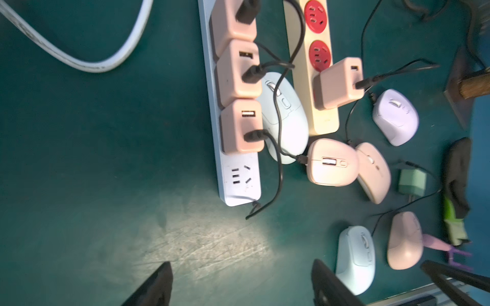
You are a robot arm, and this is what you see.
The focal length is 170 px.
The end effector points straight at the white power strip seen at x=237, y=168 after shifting 0.005 metres to the left and 0.003 metres up.
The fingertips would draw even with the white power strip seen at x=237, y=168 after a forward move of 0.100 metres.
